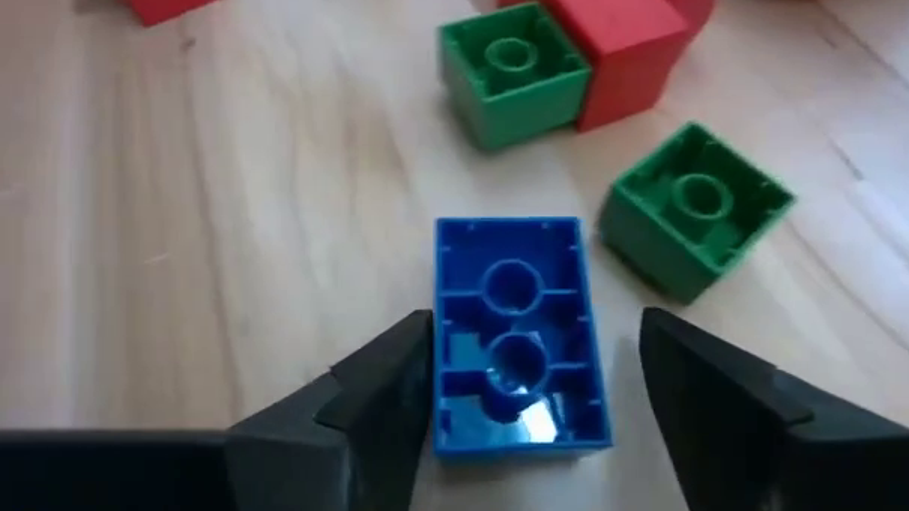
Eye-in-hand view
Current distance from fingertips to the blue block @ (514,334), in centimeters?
1.5 cm

